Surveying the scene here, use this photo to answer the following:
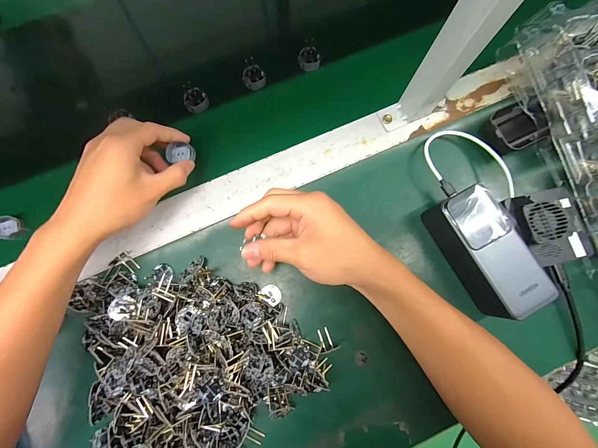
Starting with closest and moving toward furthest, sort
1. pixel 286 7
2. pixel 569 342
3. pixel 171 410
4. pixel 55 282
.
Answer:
pixel 55 282, pixel 171 410, pixel 569 342, pixel 286 7

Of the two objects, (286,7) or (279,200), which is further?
(286,7)

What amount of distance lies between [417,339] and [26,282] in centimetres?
32.5

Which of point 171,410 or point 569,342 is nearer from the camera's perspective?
point 171,410

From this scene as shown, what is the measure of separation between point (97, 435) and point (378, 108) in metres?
0.462

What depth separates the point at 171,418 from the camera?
0.276 meters

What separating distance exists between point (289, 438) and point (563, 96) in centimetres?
45.3

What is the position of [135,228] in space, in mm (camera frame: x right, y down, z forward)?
(-186, 5, 329)

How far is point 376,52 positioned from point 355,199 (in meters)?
0.190

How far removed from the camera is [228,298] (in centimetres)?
29.9

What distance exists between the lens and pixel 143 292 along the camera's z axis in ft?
0.969

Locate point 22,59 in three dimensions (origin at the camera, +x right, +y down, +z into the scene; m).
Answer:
(-0.738, -0.439, 0.772)

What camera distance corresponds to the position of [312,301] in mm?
319

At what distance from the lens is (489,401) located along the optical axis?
9.40 inches

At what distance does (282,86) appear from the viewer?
0.366 m

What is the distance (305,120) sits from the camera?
36.4 cm

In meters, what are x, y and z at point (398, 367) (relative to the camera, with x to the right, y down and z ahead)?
(0.104, 0.150, 0.303)

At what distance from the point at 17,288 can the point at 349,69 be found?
398 mm

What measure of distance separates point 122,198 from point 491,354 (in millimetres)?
343

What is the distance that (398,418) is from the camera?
0.296m

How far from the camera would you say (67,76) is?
0.844 m

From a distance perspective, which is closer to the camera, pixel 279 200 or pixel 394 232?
pixel 279 200

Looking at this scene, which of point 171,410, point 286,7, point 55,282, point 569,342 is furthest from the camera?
point 286,7
